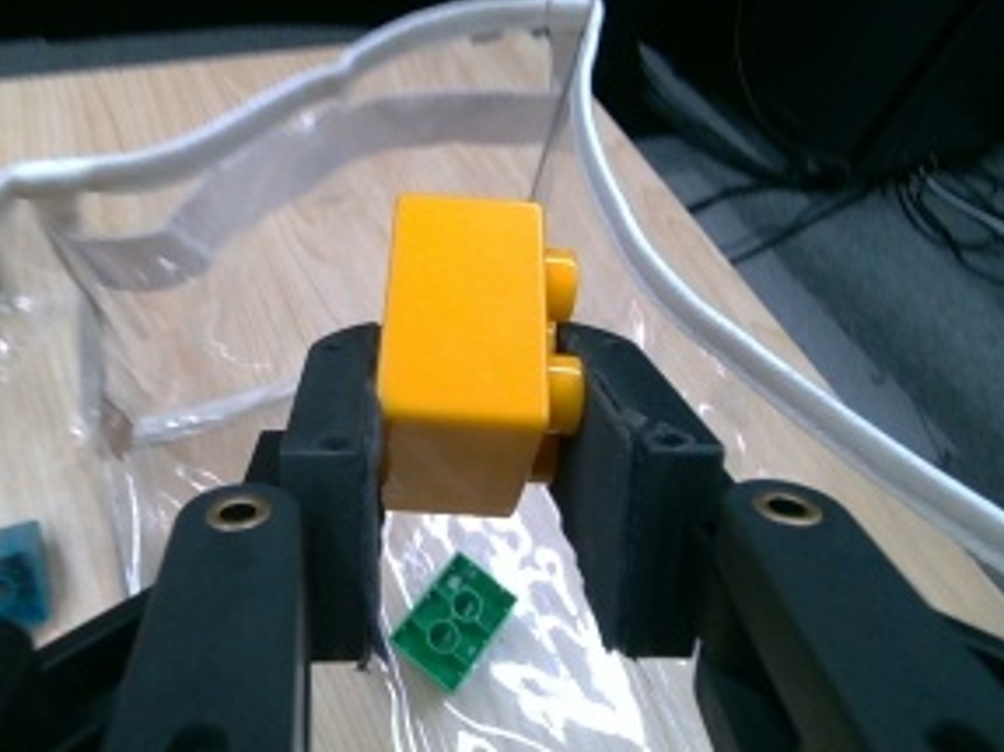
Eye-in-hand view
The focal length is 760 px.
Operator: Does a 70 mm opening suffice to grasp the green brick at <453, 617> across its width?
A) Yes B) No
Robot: A) Yes
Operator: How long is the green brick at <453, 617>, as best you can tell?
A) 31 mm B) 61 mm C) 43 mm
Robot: C) 43 mm
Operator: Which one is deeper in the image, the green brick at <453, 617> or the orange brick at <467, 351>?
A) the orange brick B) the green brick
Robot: B) the green brick
